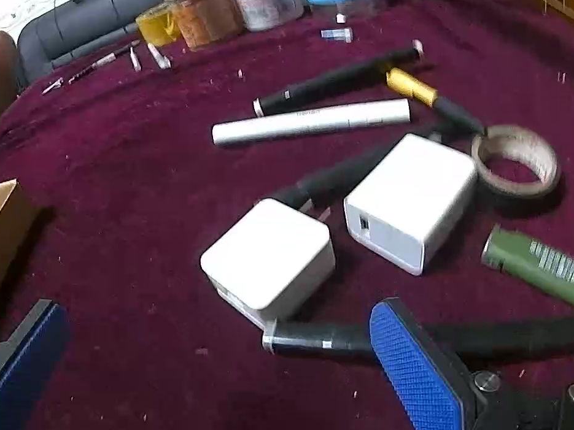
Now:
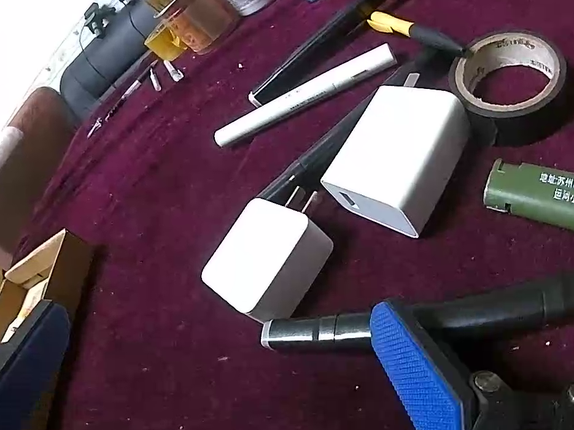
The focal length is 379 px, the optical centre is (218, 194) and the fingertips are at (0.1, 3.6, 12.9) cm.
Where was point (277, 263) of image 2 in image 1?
[297, 265]
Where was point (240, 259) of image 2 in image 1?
[249, 254]
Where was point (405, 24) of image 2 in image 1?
[428, 90]
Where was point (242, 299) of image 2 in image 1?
[253, 295]
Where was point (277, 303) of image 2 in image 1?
[286, 305]
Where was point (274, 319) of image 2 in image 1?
[279, 320]
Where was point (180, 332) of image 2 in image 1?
[151, 316]
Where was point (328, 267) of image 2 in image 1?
[327, 282]
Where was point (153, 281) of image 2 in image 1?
[117, 257]
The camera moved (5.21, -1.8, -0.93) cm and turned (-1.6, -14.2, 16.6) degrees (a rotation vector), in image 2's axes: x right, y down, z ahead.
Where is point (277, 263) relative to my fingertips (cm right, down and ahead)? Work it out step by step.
In image 1: (297, 265)
Lens distortion: small
With the camera's turn undone = (297, 265) rotated by (1.6, 14.2, -16.6) degrees = (419, 218)
Parallax in x = 419 - 277 = 142 px
Pixels from centre = 419 - 218 = 201 px
Depth = (focal length × move right - pixels from centre × move ahead) / parallax = (379 × 5.21 - 201 × (-0.93)) / 142 = (1974.59 - (-186.93)) / 142 = 2161.52 / 142 = 15.2 cm
Right of the camera = (x - centre x) × depth / focal length = (277 - 218) × 15.2 / 379 = 2.4 cm
Down from the camera = (y - centre y) × depth / focal length = (263 - 194) × 15.2 / 379 = 2.8 cm
Offset = (right, down, depth) - fingertips = (2.4, 2.8, 15.2) - (0.1, 3.6, 12.9) = (2.3, -0.8, 2.3) cm
Between the fingers? no
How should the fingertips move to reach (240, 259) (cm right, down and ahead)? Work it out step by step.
In image 1: (249, 254)
Lens distortion: small
With the camera's turn undone = (249, 254) rotated by (1.6, 14.2, -16.6) degrees = (362, 220)
Parallax in x = 362 - 240 = 122 px
Pixels from centre = 362 - 218 = 144 px
Depth = (focal length × move right - pixels from centre × move ahead) / parallax = (379 × 5.21 - 144 × (-0.93)) / 122 = (1974.59 - (-133.92)) / 122 = 2108.51 / 122 = 17.3 cm
Right of the camera = (x - centre x) × depth / focal length = (240 - 218) × 17.3 / 379 = 1.0 cm
Down from the camera = (y - centre y) × depth / focal length = (259 - 194) × 17.3 / 379 = 3.0 cm
Offset = (right, down, depth) - fingertips = (1.0, 3.0, 17.3) - (0.1, 3.6, 12.9) = (0.9, -0.6, 4.4) cm
Between the fingers? no
